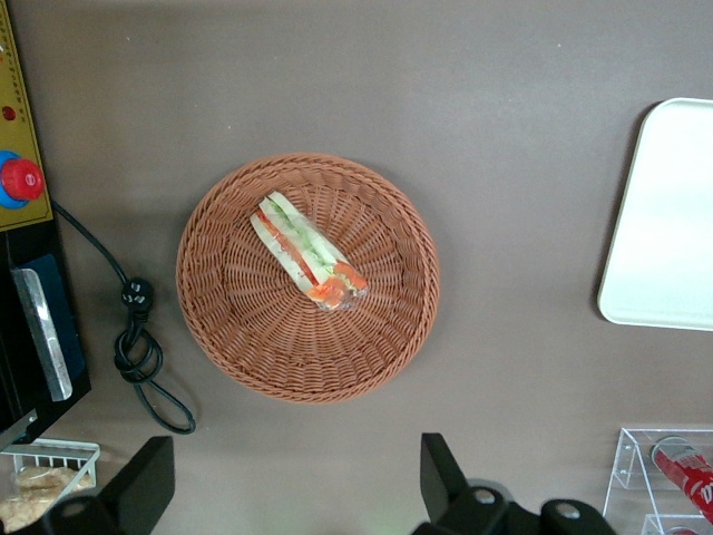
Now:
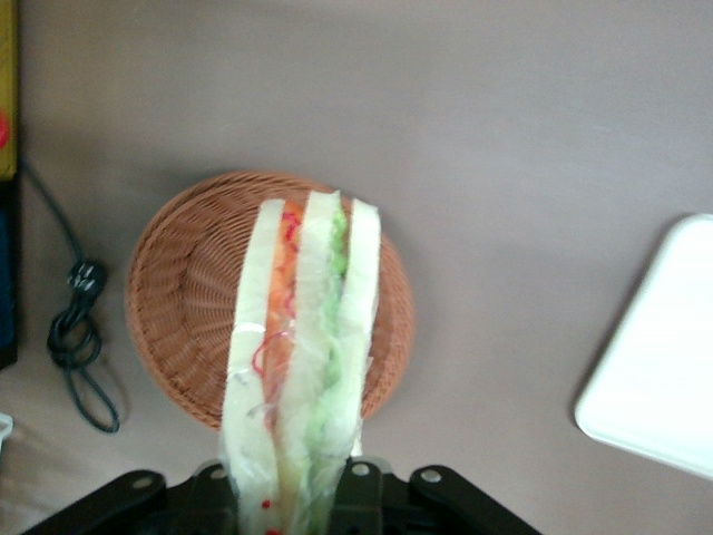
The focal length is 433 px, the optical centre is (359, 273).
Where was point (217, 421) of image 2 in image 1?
[285, 391]
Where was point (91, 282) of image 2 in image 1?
[142, 299]
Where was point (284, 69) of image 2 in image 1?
[269, 63]
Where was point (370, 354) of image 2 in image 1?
[407, 298]
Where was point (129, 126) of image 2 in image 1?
[143, 149]
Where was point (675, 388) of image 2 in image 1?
[680, 260]
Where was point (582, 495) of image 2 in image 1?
[622, 379]
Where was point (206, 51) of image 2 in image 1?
[196, 64]
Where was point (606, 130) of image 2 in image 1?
[565, 46]
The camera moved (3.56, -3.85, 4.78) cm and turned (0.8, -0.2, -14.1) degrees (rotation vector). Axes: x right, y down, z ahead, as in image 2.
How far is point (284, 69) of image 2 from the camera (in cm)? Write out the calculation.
In image 1: (269, 63)
Lens distortion: small
Corrected for the turn = (269, 63) rotated by (-0.8, 0.2, 14.1) degrees = (324, 55)
Disparity in x = 324 − 284 = 40 px
Pixels from centre = 324 − 359 = -35 px
Depth = (focal length × move right − pixels from centre × move ahead) / disparity = (433 × 3.56 − (-35) × 4.78) / 40 = (1541.48 − (-167.3)) / 40 = 1708.78 / 40 = 42.7 cm
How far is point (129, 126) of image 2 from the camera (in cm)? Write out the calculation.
In image 1: (143, 149)
Lens distortion: small
Corrected for the turn = (143, 149) rotated by (-0.8, 0.2, 14.1) degrees = (182, 107)
Disparity in x = 182 − 129 = 53 px
Pixels from centre = 182 − 359 = -177 px
Depth = (focal length × move right − pixels from centre × move ahead) / disparity = (433 × 3.56 − (-177) × 4.78) / 53 = (1541.48 − (-846.06)) / 53 = 2387.54 / 53 = 45.0 cm
